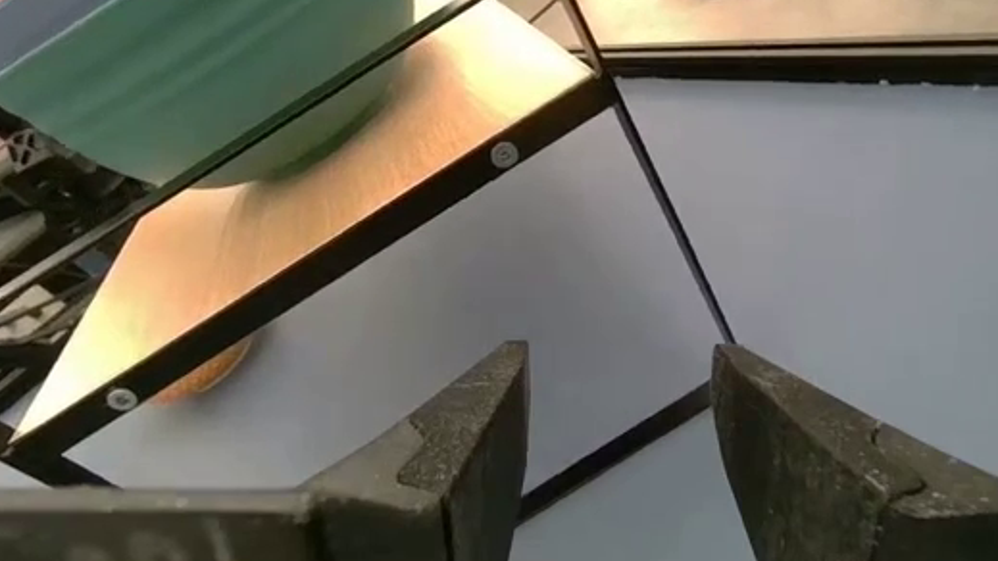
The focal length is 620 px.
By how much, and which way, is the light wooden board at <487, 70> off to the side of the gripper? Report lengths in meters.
The arm's lateral step to align the jaws with the light wooden board at <487, 70> is 0.040 m to the left.
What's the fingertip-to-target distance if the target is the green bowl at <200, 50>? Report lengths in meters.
Measured from the fingertips, the green bowl is 0.155 m away.
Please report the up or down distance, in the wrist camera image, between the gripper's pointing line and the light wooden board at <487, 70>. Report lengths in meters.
The up/down move of the end effector in its own frame that lines it up with the light wooden board at <487, 70> is 0.042 m up.
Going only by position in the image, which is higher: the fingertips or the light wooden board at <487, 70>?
The light wooden board at <487, 70> is higher in the image.
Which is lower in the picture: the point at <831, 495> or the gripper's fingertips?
The point at <831, 495> is lower in the picture.
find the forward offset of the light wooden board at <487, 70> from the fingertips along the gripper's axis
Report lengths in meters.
The approach depth from the fingertips to the light wooden board at <487, 70> is about 0.138 m.
